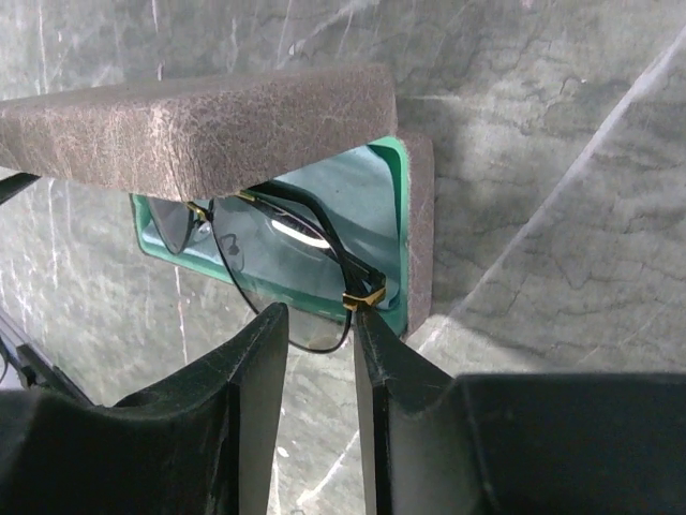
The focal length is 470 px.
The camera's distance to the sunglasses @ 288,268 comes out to 15.9cm.
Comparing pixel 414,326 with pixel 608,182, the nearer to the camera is pixel 608,182.
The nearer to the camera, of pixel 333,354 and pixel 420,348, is pixel 420,348.
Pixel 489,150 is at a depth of 12.8cm.
